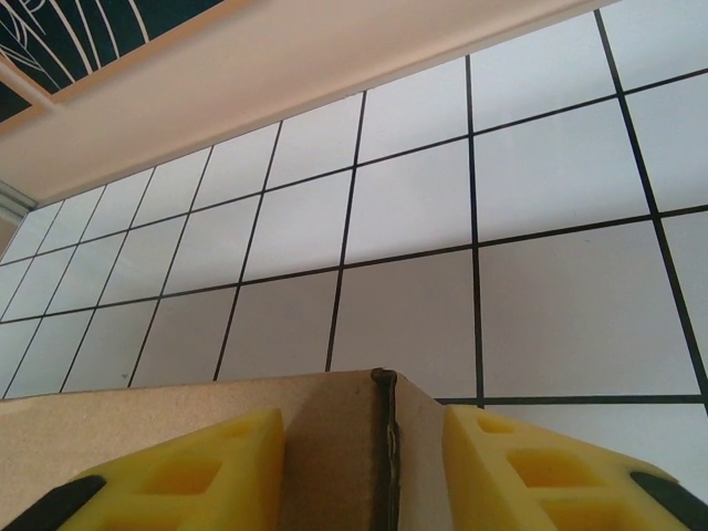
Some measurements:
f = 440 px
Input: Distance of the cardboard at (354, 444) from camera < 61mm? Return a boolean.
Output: false
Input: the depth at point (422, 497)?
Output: 94mm
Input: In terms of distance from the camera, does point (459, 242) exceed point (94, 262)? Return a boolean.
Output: false
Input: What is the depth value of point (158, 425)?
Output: 112mm
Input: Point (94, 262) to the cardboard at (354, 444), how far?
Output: 523mm
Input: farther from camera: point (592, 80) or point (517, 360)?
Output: point (592, 80)
